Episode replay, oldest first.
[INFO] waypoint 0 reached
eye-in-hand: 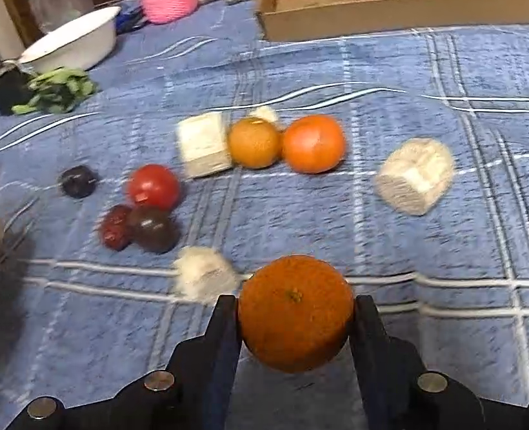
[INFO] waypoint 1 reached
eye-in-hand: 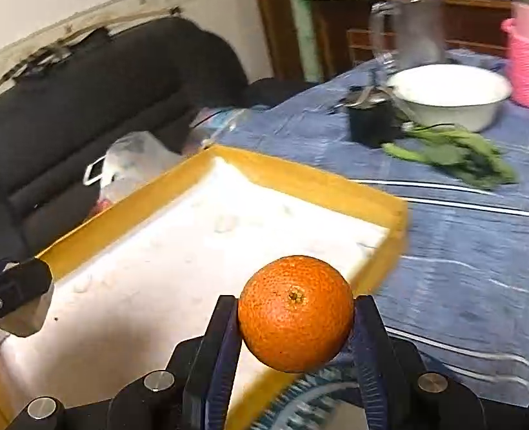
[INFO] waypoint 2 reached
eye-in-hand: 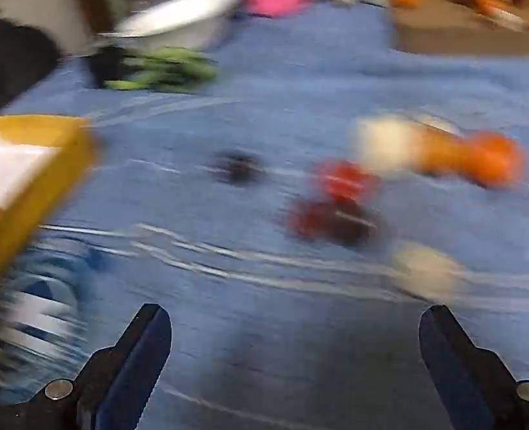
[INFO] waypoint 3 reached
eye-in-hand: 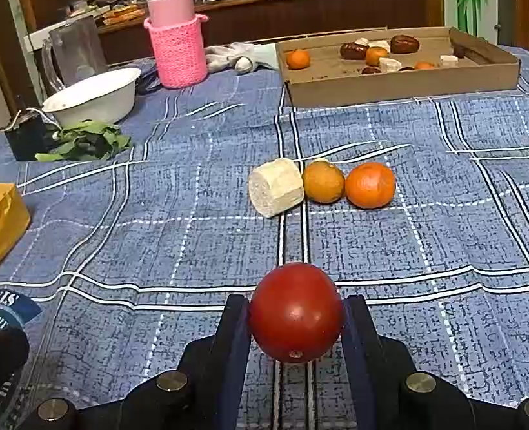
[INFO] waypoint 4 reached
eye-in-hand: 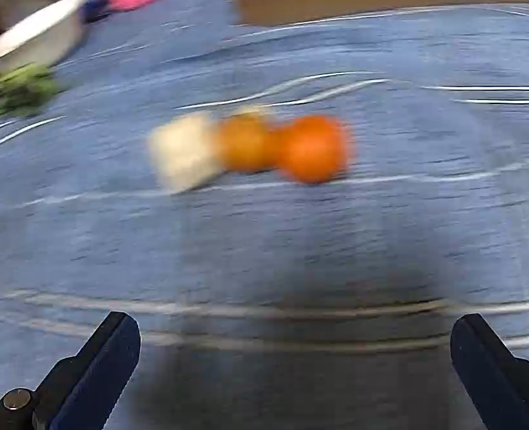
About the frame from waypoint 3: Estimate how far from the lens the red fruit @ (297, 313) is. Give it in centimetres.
about 10.6 cm
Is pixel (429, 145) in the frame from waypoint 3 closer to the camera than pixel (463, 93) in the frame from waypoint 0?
no
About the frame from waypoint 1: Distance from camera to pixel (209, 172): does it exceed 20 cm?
yes
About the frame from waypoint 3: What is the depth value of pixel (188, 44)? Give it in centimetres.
about 53.9 cm
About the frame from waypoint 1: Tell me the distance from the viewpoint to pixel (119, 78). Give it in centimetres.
about 104.1 cm
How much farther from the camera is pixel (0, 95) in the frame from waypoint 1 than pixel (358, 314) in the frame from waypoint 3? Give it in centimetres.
81.5 cm
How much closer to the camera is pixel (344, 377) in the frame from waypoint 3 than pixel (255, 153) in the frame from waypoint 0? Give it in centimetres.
5.1 cm
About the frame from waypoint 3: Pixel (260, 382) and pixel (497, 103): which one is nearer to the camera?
pixel (260, 382)
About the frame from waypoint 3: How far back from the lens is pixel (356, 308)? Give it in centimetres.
about 10.5 cm
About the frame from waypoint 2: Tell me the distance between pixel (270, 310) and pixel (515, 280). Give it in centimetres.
about 12.5 cm
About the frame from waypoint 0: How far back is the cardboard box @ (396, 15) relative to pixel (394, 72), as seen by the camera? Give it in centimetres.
about 5.1 cm
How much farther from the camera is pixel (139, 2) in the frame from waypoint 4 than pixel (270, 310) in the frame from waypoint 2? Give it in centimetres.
25.2 cm
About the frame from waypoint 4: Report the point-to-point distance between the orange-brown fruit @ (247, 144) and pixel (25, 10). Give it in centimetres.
about 49.3 cm
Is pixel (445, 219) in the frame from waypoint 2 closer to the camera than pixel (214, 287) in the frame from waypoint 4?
no
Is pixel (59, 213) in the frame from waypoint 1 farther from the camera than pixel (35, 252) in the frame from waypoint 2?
yes
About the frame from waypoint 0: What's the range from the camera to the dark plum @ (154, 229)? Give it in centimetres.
about 19.6 cm
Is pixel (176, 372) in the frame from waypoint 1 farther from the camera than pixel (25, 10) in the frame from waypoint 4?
no
